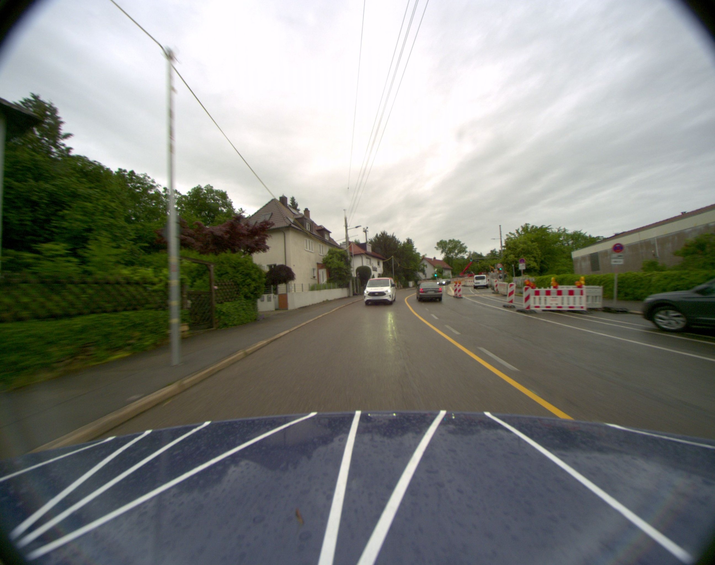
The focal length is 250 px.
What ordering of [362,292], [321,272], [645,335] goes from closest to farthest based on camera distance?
[645,335], [321,272], [362,292]

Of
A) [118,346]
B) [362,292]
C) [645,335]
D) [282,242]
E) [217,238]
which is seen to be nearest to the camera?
[118,346]

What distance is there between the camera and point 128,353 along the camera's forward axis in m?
5.84

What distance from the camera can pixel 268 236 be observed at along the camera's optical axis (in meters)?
20.0

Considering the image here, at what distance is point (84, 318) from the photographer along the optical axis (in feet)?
17.9

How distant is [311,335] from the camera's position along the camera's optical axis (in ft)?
28.1

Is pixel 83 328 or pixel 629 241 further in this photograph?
pixel 629 241

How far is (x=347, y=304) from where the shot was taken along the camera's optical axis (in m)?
18.9

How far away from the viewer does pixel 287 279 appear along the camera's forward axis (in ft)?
66.4

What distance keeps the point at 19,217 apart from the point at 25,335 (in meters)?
11.6

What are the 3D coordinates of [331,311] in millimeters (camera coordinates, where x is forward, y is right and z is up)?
(14840, -1634, -1546)

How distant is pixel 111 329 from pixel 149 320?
92 centimetres

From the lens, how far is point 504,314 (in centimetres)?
1148

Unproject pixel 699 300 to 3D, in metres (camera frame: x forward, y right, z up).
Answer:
(6.08, 8.25, -0.37)

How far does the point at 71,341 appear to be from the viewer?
15.7ft

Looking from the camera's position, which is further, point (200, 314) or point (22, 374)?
point (200, 314)

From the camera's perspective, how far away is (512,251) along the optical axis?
43444mm

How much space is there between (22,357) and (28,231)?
38.0 feet

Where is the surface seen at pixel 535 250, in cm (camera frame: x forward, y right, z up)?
(4365, 3066, 604)

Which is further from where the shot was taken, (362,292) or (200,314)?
(362,292)

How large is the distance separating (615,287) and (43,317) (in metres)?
20.9

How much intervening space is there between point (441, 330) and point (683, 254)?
11.1m

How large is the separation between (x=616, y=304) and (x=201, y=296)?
59.3 ft
